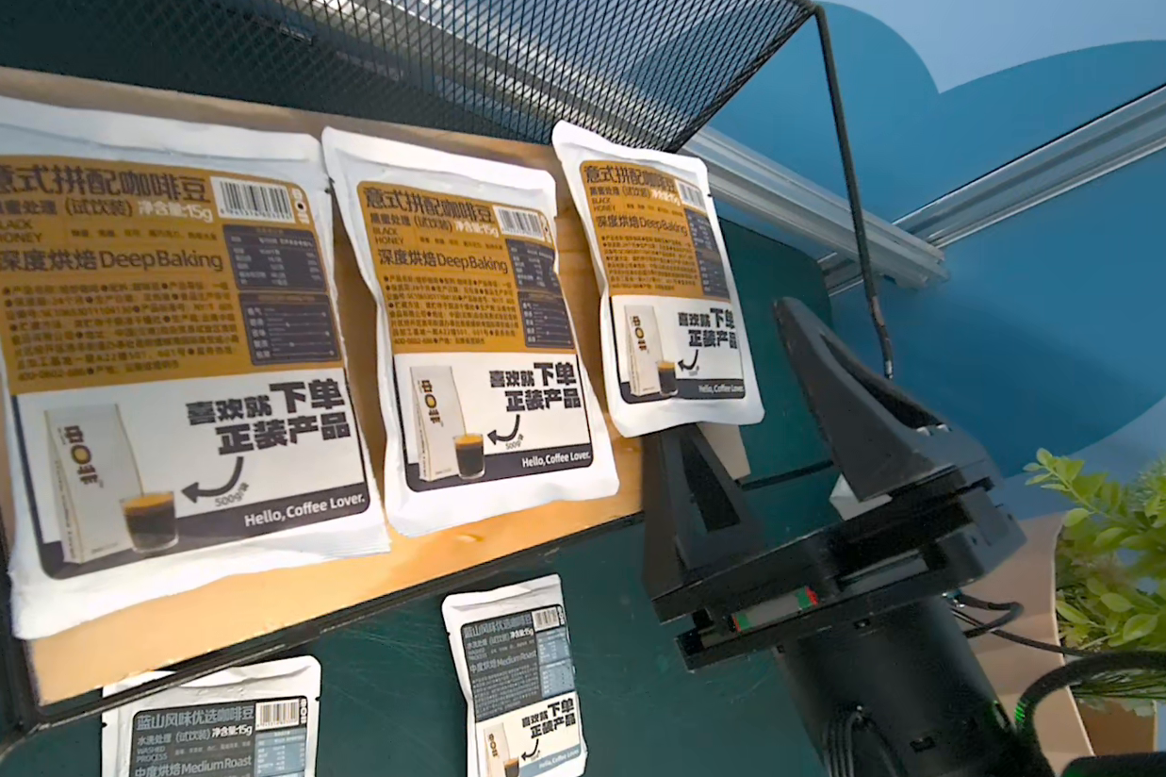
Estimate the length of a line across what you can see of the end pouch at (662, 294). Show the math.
Real size ≈ 12.1 cm
Edge pixels: (631, 149), (690, 424)
Size in the image = sqrt((690 - 631)^2 + (424 - 149)^2) = 281 px
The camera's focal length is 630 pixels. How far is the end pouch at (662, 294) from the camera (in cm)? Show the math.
Depth = focal length * real size / size in the image = 630 * 12.1 / 281 = 27.1 cm
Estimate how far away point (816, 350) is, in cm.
20.0
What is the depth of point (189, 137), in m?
0.17
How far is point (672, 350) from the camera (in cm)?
26.5
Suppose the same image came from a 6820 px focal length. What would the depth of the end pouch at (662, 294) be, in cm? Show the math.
Depth = focal length * real size / size in the image = 6820 * 12.1 / 281 = 293.7 cm
